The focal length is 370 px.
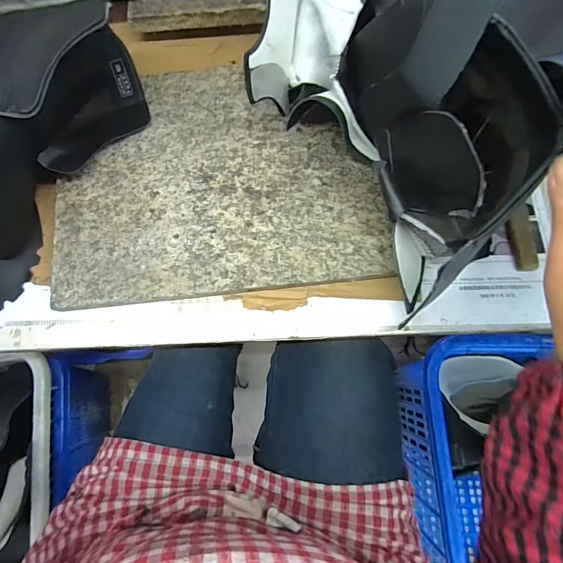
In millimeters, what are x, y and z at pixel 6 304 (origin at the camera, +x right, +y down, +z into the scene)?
(-323, 26, 402)

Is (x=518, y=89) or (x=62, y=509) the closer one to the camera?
(x=518, y=89)

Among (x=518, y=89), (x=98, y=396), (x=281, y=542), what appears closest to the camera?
(x=281, y=542)

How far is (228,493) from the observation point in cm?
45.5

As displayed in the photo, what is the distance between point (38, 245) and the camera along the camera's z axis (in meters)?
0.41

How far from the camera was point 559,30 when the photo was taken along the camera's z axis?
13.71 inches

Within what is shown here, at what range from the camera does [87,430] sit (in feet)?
2.77

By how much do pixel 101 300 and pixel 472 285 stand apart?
0.41 m

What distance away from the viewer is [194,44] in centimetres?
48.8

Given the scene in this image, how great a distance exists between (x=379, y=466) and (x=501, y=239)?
0.30 metres

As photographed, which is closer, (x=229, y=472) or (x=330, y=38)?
(x=330, y=38)

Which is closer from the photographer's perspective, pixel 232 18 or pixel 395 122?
pixel 395 122

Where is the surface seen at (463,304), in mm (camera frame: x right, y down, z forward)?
(199, 22, 437)

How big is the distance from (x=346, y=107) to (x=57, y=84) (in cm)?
32.4

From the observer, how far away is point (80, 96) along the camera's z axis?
408 mm

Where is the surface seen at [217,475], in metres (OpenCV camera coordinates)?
(-0.084, 0.241, 0.478)

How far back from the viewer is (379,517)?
0.44 m

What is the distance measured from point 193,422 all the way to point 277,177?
0.34 meters

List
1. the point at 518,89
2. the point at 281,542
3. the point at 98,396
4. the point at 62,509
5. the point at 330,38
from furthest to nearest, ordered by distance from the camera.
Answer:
the point at 98,396, the point at 62,509, the point at 330,38, the point at 518,89, the point at 281,542

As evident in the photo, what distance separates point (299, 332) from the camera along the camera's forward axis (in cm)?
41.7

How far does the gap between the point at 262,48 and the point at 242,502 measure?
489 millimetres

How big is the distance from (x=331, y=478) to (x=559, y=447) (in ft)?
0.79

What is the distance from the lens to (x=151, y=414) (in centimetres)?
48.7
